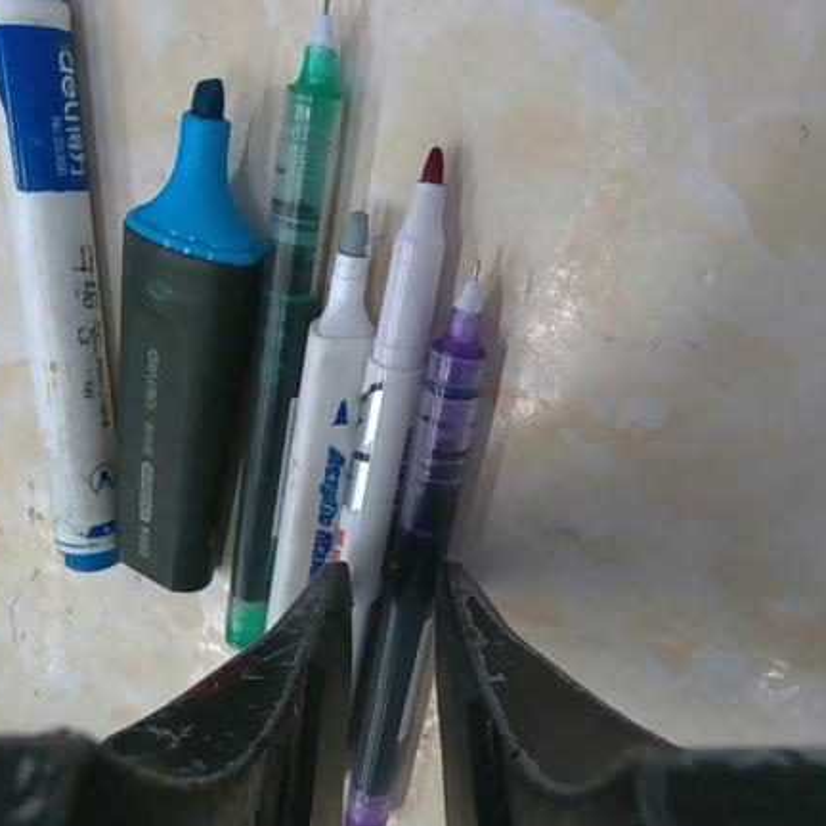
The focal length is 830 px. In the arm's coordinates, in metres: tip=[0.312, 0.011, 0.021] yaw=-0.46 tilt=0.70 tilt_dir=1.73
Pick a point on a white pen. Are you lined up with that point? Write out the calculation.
White pen: pixel (341, 333)
Going straight down, the gripper lands at: (398, 576)
Offset right in the image ≈ -0.011 m
Offset up in the image ≈ 0.044 m
Image right, in the arm's axes = (cos(yaw), sin(yaw)) = (cos(-0.46), sin(-0.46)) = (0.896, -0.444)
Image up, in the arm's axes = (-sin(yaw), cos(yaw)) = (0.444, 0.896)
Move = offset right × image right + offset up × image up = -0.011 × (0.896, -0.444) + 0.044 × (0.444, 0.896) = (0.010, 0.044) m
Target = tip + move = (0.312, 0.011) + (0.010, 0.044) = (0.322, 0.055) m
Length of the move = √(0.010² + 0.044²) = 0.045 m
Lined up (within 0.02 m)? 0.045 ≥ 0.02, so no
